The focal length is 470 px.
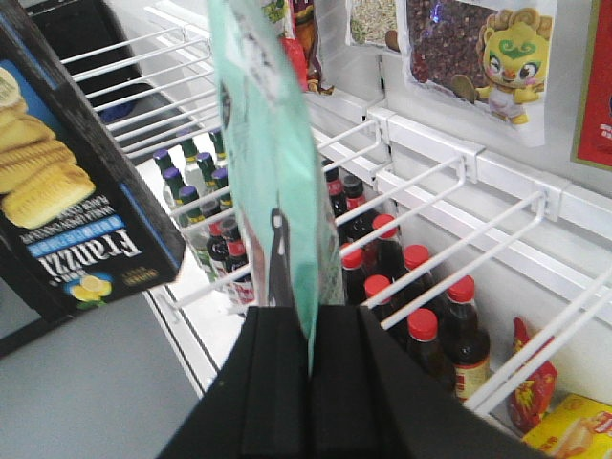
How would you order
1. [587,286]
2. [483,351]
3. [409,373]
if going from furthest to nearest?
[483,351] > [587,286] > [409,373]

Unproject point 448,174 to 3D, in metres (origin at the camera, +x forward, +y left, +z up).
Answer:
(0.557, -0.164, 0.050)

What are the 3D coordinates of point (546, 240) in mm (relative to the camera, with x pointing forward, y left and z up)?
(486, -244, -24)

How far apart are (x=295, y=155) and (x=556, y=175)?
0.409 m

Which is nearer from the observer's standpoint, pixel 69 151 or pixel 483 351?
pixel 69 151

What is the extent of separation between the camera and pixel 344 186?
0.734 metres

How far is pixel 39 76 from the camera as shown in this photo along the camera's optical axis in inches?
9.52

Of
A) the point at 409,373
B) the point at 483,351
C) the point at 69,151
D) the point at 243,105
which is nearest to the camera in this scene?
the point at 409,373

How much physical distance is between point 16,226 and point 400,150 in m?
0.455

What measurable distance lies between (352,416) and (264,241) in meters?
0.060

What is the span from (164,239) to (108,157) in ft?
0.214

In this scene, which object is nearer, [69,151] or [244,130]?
[244,130]

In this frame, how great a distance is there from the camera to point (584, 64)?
309mm

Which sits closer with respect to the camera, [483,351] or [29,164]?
[29,164]

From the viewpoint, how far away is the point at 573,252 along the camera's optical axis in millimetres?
465

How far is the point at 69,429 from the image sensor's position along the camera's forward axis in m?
1.344

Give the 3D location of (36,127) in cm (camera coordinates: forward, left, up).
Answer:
(25.3, 14.7, 4.8)

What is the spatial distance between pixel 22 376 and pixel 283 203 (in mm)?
1751

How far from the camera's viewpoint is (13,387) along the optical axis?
4.845 ft

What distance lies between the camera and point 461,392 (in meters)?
0.620

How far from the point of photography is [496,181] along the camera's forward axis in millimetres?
466

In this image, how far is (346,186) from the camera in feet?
2.396

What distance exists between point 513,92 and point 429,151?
223 mm
